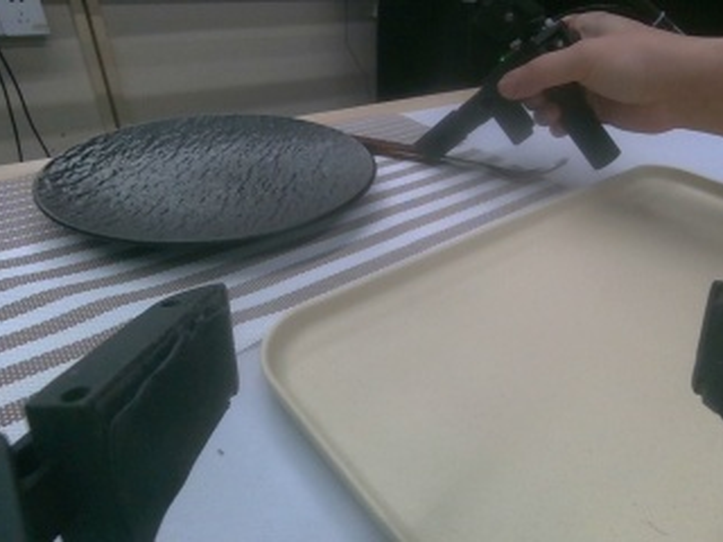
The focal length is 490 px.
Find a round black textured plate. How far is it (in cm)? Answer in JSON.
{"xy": [218, 177], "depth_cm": 35.0}
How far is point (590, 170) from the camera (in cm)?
42.8
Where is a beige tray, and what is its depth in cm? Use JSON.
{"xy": [477, 378], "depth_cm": 21.2}
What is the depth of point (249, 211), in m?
0.31
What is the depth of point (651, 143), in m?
0.50
